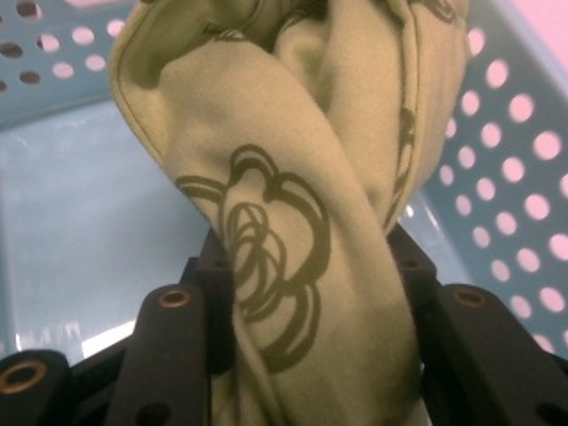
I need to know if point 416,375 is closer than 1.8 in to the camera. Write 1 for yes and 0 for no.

0

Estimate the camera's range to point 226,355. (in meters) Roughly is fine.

Around 0.08 m.

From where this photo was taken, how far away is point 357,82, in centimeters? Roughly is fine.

Roughly 7 cm.

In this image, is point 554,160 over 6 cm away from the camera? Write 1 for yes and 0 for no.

1

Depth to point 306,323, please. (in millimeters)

Looks like 72 mm.

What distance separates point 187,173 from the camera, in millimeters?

Close to 80 mm.

